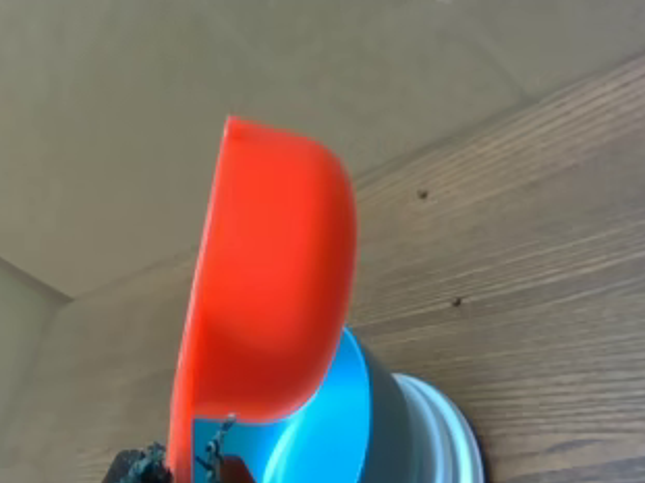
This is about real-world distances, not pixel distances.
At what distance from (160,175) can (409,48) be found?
0.996 feet

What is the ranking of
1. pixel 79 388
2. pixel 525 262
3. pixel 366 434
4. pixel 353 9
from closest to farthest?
pixel 366 434
pixel 525 262
pixel 353 9
pixel 79 388

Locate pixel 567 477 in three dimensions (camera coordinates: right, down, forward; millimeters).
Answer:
(117, 116, 354)

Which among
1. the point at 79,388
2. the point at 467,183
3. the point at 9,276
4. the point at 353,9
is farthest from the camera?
the point at 9,276

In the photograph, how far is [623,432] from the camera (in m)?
0.348

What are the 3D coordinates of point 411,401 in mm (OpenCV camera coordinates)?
(46, 87, 380)

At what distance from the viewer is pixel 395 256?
0.532 metres

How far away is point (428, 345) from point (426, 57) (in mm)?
205

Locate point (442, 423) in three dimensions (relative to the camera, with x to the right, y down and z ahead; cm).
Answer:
(6.3, 9.9, 38.3)

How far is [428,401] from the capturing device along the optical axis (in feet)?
1.303

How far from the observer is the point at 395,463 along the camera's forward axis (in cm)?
32.7

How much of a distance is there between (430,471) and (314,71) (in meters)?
0.312

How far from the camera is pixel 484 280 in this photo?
458 millimetres

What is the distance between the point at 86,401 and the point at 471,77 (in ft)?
1.906

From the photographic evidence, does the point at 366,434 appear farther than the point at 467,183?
No

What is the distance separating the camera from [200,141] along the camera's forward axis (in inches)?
24.75

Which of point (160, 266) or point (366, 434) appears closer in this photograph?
point (366, 434)

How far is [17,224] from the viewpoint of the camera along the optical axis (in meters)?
0.847

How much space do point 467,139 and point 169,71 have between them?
248 millimetres

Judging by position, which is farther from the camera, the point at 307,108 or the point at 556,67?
the point at 307,108

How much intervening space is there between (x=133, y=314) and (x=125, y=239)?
9.6 cm

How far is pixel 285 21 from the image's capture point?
496 millimetres

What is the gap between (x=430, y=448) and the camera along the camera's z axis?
0.362 meters
